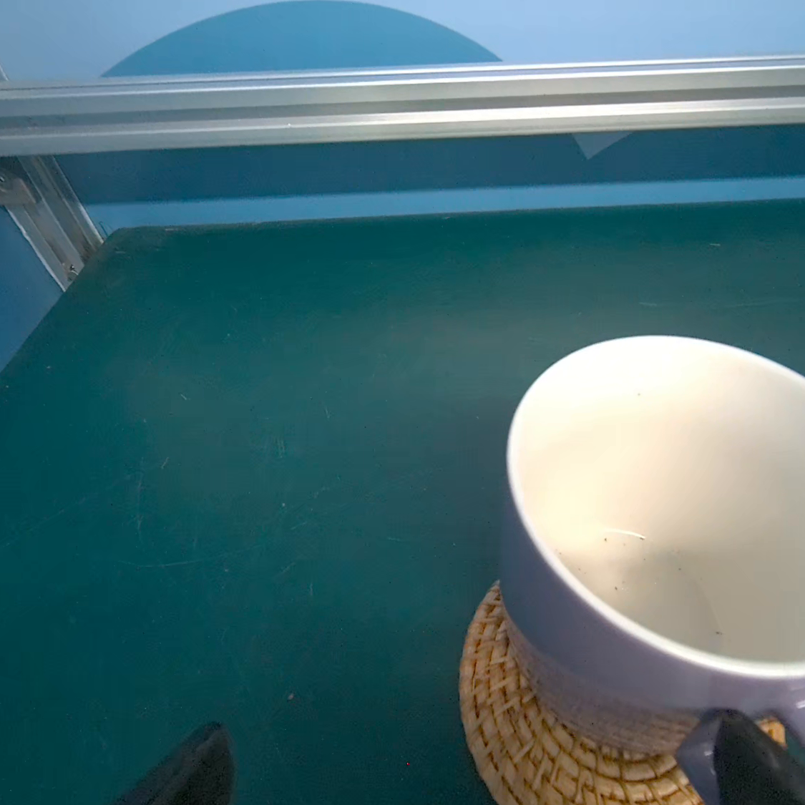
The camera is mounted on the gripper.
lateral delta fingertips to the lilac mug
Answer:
7 cm right
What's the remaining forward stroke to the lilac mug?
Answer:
6 cm
